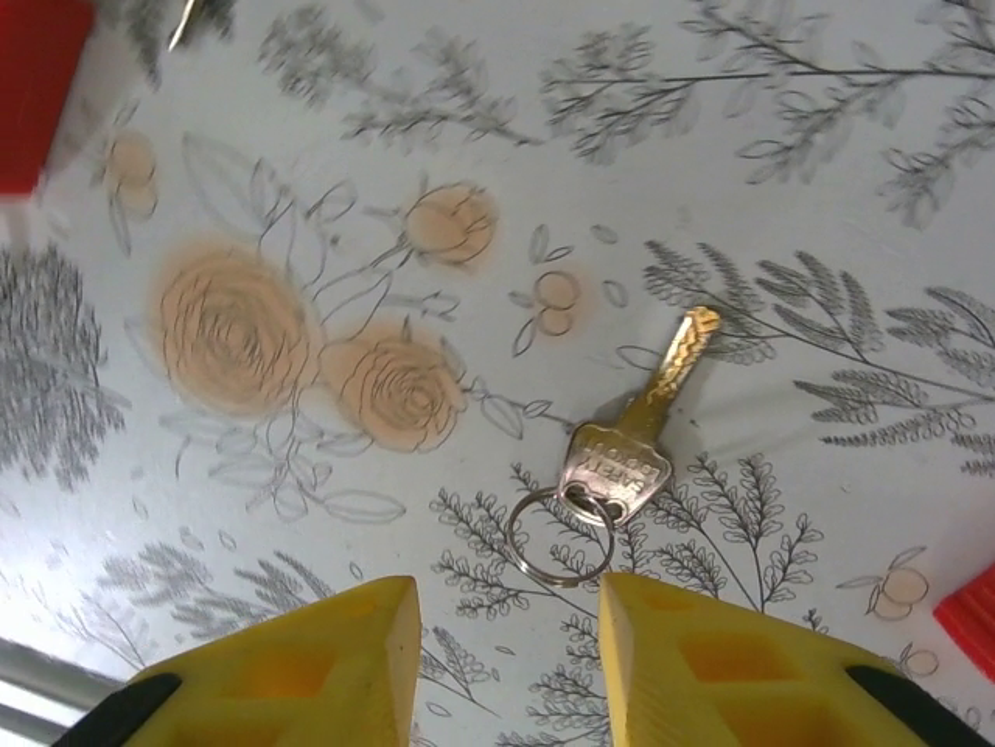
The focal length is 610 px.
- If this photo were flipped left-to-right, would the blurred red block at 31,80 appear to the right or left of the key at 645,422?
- right
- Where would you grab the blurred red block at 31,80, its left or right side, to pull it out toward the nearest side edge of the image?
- left
